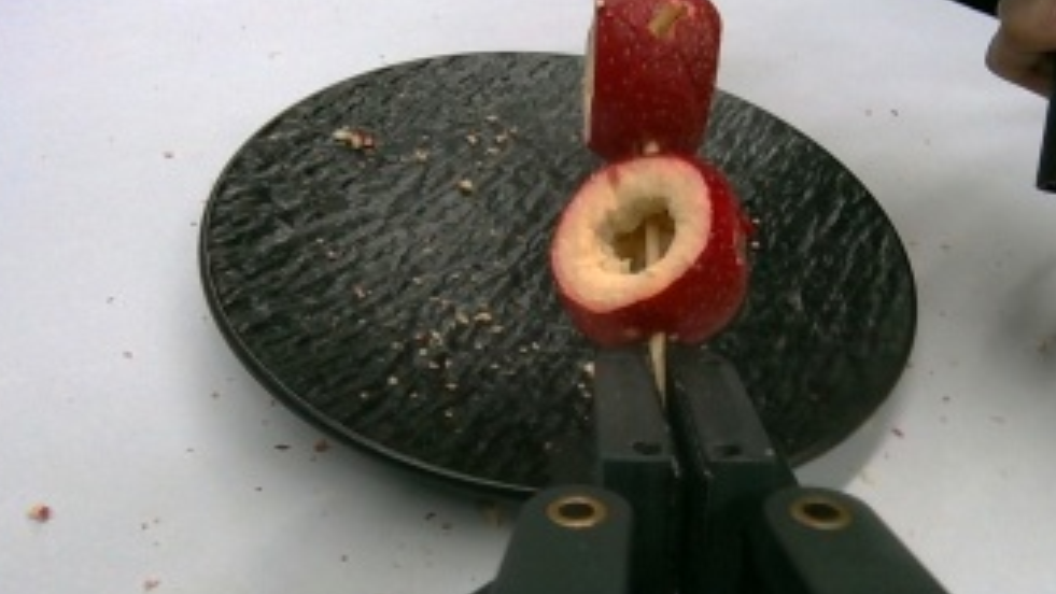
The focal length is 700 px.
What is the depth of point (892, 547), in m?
0.065
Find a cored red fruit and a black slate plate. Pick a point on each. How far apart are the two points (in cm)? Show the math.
Cored red fruit: at (657, 24), depth ≈ 9.7 cm
Black slate plate: at (372, 246), depth ≈ 20.8 cm
Gap across the image ≈ 7.4 cm
Depth gap = 20.8 - 9.7 = 11.1 cm
Straight-line distance = √(gap across the image² + depth gap²) = √(7.4² + 11.1²) = 13.3 cm
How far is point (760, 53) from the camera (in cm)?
36.7
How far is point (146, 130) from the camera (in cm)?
25.5
